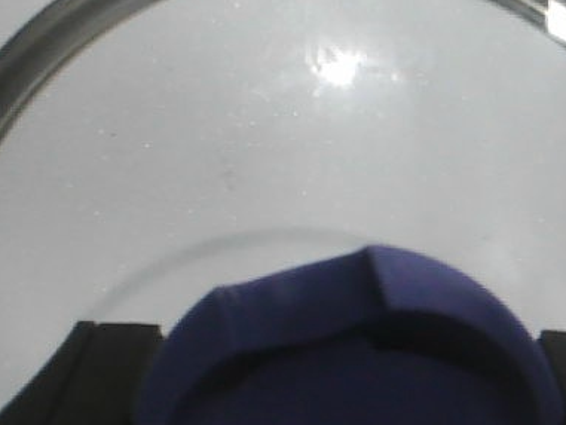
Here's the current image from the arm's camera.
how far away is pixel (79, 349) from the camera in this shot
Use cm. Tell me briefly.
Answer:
The depth of pixel (79, 349) is 9.9 cm.
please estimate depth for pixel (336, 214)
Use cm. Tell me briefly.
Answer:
Looking through the camera, pixel (336, 214) is about 23.3 cm away.
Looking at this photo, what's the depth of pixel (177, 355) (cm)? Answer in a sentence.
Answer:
The estimated depth of pixel (177, 355) from the camera is 8.6 cm.
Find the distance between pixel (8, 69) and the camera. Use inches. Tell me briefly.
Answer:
The depth of pixel (8, 69) is 7.1 in.
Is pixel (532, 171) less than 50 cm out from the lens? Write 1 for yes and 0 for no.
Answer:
1
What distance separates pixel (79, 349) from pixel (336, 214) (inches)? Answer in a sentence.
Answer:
Measured point to point, pixel (79, 349) and pixel (336, 214) are 5.6 in apart.
